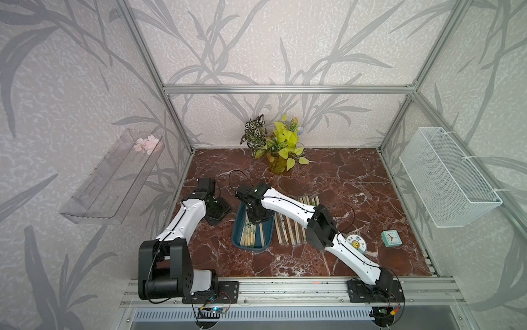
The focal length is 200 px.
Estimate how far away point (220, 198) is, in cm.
81.2
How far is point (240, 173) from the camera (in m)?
1.113
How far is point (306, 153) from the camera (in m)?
1.212
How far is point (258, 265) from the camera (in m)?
0.815
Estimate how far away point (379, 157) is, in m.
1.196
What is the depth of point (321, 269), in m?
0.805
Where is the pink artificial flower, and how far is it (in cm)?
(151, 145), 77.0 cm
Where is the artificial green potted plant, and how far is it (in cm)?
(279, 146), 92.9 cm
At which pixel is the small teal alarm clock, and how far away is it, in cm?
(391, 238), 86.1 cm
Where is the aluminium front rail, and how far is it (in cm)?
(328, 293), 76.1 cm
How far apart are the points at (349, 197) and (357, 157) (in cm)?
28.9
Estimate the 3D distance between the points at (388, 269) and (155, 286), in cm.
81.6
